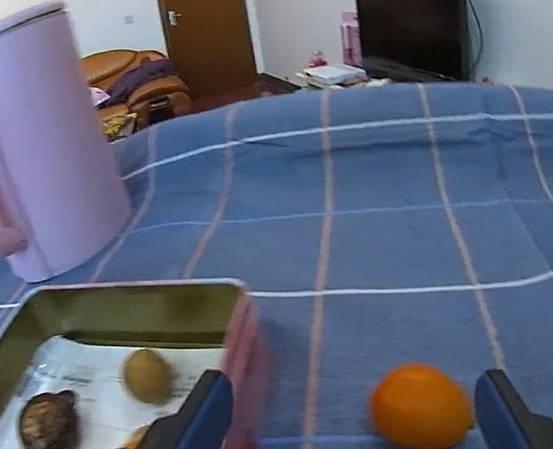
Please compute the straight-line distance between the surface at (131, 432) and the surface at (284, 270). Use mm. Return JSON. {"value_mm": 135}
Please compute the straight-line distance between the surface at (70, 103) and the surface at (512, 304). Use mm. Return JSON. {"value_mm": 345}
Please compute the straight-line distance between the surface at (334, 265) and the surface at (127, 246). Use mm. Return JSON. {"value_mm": 178}
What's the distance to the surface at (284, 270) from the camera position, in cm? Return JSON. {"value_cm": 26.1}
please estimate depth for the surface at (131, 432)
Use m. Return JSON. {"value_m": 0.177}
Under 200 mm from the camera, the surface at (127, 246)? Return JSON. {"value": false}
